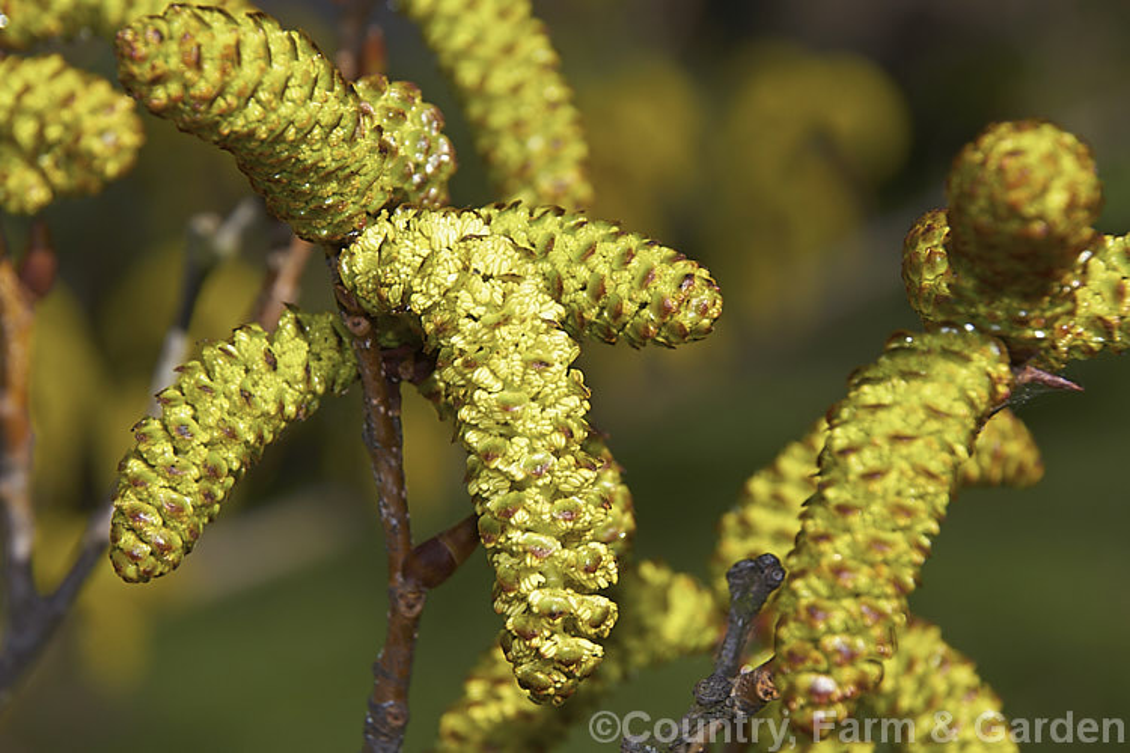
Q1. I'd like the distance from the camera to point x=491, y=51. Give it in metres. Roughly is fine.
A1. Roughly 0.24 m from the viewpoint.

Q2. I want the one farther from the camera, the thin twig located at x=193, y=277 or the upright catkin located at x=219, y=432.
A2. The thin twig, it's more distant.

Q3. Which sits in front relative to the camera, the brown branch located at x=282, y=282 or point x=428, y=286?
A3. Point x=428, y=286 sits closer.

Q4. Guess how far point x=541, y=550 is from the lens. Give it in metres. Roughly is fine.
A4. Point x=541, y=550 sits about 0.18 m away.

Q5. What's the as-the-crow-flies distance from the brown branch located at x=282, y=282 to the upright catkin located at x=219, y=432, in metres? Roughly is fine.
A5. About 0.08 m apart.

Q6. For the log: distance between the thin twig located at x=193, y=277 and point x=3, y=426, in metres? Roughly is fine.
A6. It's about 0.03 m.

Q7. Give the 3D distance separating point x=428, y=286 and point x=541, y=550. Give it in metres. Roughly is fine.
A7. Just about 0.03 m.

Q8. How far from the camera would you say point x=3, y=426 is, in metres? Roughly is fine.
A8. About 0.28 m.

